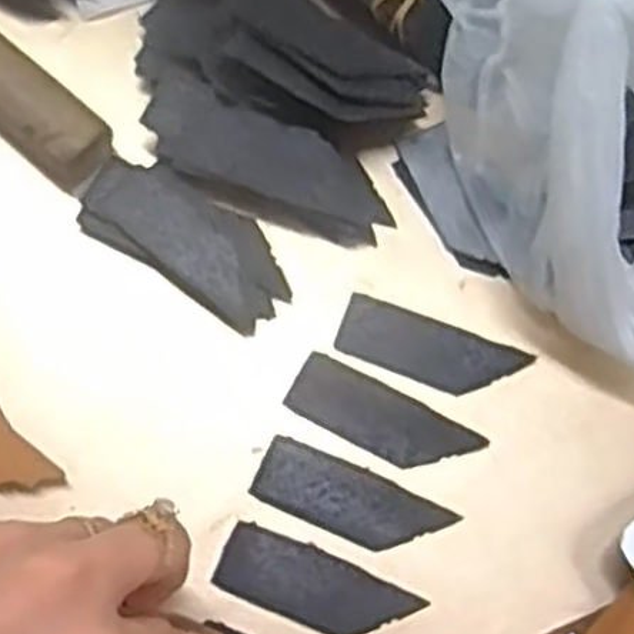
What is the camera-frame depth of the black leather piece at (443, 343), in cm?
37.6
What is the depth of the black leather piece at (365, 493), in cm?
35.9
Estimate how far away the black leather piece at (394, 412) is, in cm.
36.7
